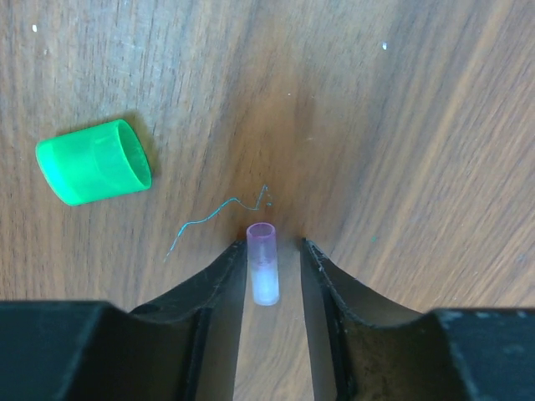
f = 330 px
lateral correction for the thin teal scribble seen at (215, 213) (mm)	left: 24
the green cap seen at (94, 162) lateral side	left
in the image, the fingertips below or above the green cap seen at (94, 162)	below
